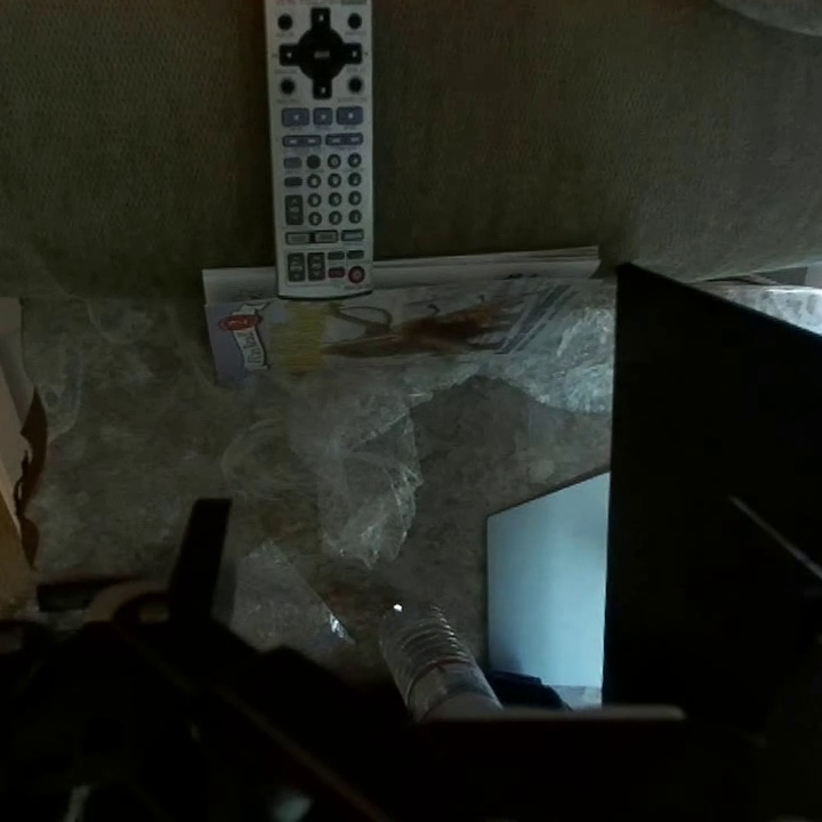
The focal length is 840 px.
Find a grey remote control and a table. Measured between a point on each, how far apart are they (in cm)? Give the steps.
Grey remote control: pixel (320, 150), depth ≈ 41.2 cm
Table: pixel (484, 426), depth ≈ 66.9 cm
Offset in the image plane ≈ 19.4 cm
Depth offset = 66.9 - 41.2 = 25.7 cm
Distance = sqrt(offset in the image plane^2 + depth offset^2) = sqrt(19.4^2 + 25.7^2) = 32.2 cm
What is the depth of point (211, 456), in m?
0.643
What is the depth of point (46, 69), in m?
0.396
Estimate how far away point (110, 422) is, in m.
0.619
